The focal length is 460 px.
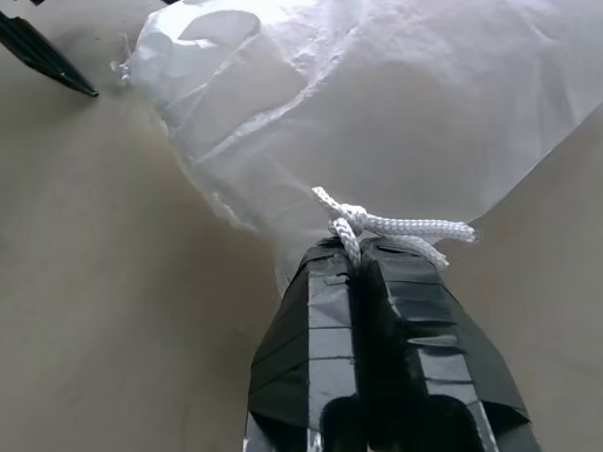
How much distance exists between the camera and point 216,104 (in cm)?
13.2

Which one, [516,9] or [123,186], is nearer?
[516,9]

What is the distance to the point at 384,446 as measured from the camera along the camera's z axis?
0.216ft

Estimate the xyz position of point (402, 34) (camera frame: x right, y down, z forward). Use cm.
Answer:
(2.9, -5.6, 13.1)

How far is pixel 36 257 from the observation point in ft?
0.591

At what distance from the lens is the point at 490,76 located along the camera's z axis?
134mm

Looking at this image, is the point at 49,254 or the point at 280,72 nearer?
the point at 280,72

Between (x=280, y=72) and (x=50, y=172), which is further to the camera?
(x=50, y=172)

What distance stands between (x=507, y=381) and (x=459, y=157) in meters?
0.081

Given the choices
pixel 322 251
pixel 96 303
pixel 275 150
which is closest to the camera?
pixel 322 251

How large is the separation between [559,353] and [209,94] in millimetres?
135

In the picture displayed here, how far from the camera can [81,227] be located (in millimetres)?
185

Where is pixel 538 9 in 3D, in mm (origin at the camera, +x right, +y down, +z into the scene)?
(72, -66, 137)

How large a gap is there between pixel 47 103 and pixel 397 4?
6.98 inches

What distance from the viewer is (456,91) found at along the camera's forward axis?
5.11 inches

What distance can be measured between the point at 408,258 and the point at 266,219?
0.049 meters

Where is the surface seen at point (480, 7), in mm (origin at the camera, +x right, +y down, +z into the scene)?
(54, -66, 135)

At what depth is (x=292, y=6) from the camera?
0.140 meters

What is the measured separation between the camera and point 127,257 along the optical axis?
17.6 centimetres

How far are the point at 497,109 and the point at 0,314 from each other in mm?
185

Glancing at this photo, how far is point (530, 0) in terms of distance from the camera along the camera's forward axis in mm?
137

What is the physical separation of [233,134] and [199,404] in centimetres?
8.6

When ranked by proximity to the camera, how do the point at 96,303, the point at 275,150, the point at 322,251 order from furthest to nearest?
the point at 96,303, the point at 275,150, the point at 322,251
